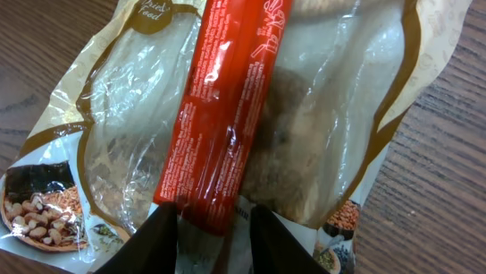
Which way and how far, horizontally and vertically, to line the fingers up with the packet at pixel (x=99, y=166)? Tell me briefly. Answer: Roughly 1.8 inches left and 0.2 inches up.
If the hand keeps moving straight where it points, how far until the fingertips are level with the packet at pixel (x=99, y=166)? Tell me briefly. Answer: Approx. 0.9 inches.
